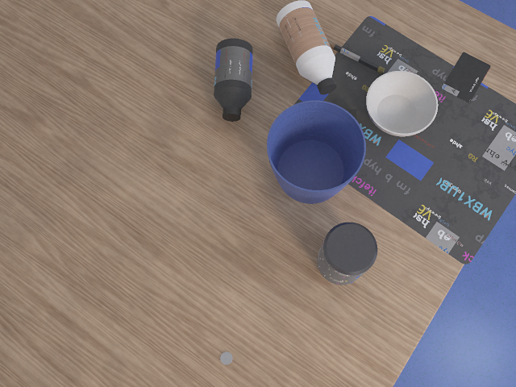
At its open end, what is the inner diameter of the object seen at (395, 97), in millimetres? About 111mm.
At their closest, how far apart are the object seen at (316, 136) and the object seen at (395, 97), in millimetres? About 59mm.
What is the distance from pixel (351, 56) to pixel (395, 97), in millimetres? About 108mm.
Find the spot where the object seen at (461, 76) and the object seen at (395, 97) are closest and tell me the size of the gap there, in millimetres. About 50mm.
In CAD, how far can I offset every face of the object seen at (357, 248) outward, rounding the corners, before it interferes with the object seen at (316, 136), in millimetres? About 48mm.
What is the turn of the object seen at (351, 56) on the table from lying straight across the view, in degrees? About 31°.
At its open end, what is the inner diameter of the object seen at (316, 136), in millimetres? About 138mm.
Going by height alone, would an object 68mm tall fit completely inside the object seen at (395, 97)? No.
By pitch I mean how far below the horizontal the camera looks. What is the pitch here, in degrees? About 73°.
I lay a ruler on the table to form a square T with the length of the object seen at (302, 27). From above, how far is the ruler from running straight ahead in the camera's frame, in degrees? About 70°.
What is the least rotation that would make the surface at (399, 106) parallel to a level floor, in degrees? About 0°.
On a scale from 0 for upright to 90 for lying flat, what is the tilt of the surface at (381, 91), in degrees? About 42°.
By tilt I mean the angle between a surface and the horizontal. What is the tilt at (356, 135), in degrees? About 84°.
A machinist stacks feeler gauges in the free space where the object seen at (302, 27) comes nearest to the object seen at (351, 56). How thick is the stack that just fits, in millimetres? About 17mm.
